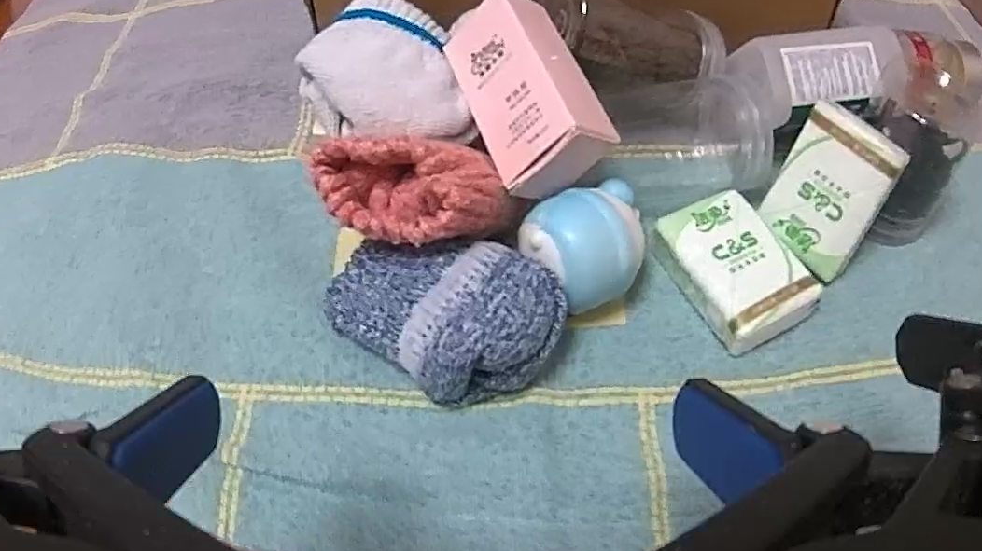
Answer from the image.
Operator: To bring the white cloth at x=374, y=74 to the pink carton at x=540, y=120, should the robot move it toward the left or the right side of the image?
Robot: Right.
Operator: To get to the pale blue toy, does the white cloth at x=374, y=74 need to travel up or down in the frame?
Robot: Down.
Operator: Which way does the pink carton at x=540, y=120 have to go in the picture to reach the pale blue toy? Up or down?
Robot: Down.
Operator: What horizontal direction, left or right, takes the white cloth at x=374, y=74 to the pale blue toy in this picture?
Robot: Right.
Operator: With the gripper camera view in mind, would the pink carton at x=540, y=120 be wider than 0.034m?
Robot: Yep.
